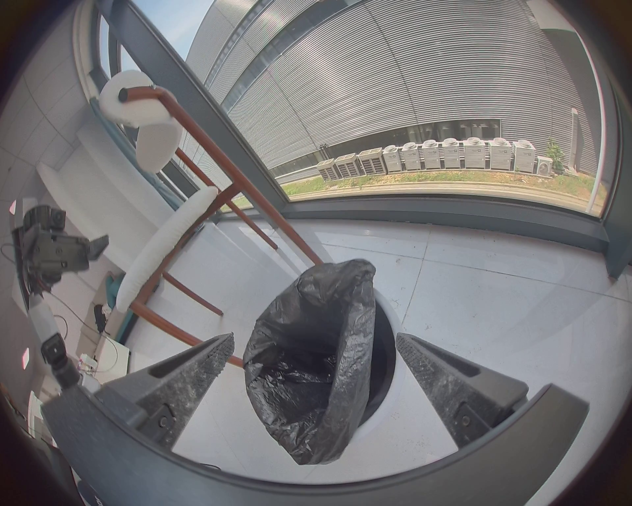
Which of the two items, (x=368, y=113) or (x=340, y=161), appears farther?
(x=340, y=161)

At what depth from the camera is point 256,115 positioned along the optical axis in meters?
0.579

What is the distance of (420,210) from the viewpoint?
1.598 feet

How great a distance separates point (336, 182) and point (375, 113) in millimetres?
329

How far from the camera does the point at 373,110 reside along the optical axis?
1.249ft

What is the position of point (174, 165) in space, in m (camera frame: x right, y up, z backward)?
(-1.595, 0.989, -1.460)

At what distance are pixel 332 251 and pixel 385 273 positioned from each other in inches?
9.08

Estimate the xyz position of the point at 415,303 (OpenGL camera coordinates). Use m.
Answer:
(0.247, -0.123, -0.378)

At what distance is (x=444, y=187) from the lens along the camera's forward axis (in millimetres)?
439

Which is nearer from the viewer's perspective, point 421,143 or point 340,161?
point 421,143

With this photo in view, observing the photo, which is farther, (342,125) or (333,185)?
(333,185)

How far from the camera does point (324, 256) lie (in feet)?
2.128

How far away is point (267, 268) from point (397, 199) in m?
0.630

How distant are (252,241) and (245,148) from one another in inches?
21.82

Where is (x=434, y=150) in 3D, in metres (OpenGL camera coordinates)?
(0.335, 0.289, -0.376)

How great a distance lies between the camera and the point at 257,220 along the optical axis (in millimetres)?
1216

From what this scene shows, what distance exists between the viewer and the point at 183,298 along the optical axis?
112.0 cm

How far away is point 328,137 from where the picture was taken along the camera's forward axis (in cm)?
53.2

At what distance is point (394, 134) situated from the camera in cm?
41.0

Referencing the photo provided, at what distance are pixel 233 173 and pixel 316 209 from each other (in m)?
0.497

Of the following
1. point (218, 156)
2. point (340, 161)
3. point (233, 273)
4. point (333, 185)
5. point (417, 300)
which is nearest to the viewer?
point (218, 156)

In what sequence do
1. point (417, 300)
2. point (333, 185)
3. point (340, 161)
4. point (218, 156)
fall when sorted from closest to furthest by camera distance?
point (218, 156)
point (417, 300)
point (340, 161)
point (333, 185)

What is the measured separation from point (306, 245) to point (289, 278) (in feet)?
0.717
